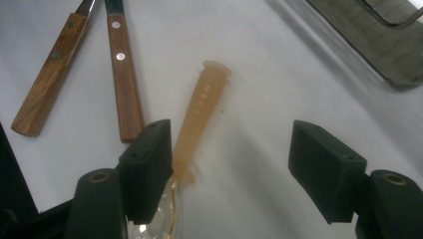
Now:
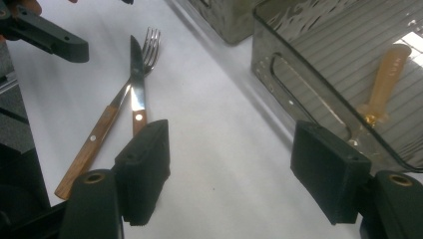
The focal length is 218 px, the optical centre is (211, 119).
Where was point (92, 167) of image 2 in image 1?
[60, 95]
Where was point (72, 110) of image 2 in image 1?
[24, 24]
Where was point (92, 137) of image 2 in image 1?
[54, 55]
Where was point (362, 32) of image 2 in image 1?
out of view
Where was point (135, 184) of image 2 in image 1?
on the gripper
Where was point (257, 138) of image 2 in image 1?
[278, 46]
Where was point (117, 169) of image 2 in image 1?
on the gripper
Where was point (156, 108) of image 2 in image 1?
[139, 15]
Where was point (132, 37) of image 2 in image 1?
out of view
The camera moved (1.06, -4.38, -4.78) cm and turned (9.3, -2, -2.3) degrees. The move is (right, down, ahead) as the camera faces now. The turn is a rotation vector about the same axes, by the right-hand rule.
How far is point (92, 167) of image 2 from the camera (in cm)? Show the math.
Match in image 1: (60, 95)
Lens distortion: small
Without the rotation = (60, 95) rotated by (-9.3, 2, 2.3) degrees = (72, 125)
Disparity in y = 125 - 167 = -42 px
Pixels from centre = 125 - 119 = 6 px
Depth = (focal length × move down - pixels from centre × move ahead) / disparity = (218 × (-4.38) - 6 × (-4.78)) / (-42) = (-954.84 - (-28.68)) / (-42) = -926.16 / (-42) = 22.1 cm
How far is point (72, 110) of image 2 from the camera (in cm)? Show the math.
Match in image 1: (24, 24)
Lens distortion: small
Without the rotation = (24, 24) rotated by (-9.3, 2, 2.3) degrees = (50, 59)
Disparity in y = 59 - 110 = -51 px
Pixels from centre = 59 - 119 = -60 px
Depth = (focal length × move down - pixels from centre × move ahead) / disparity = (218 × (-4.38) - (-60) × (-4.78)) / (-51) = (-954.84 - 286.8) / (-51) = -1241.64 / (-51) = 24.3 cm
